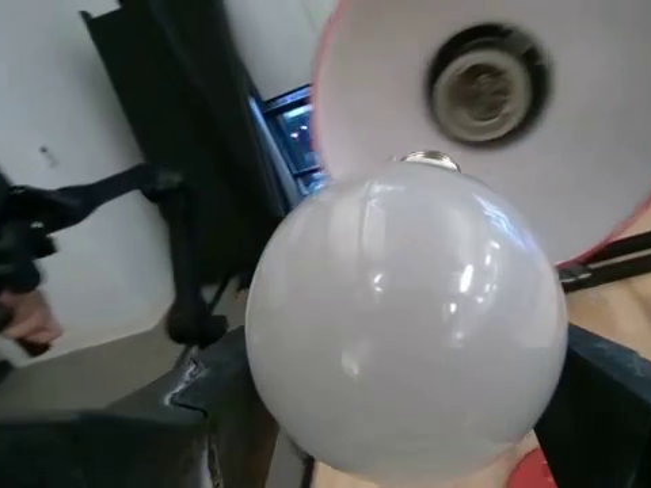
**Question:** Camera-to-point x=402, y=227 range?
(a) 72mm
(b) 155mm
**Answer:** a

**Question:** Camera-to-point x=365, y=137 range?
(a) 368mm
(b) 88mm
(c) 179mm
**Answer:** c

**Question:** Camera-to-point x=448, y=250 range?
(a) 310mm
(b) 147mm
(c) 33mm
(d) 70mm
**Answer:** d

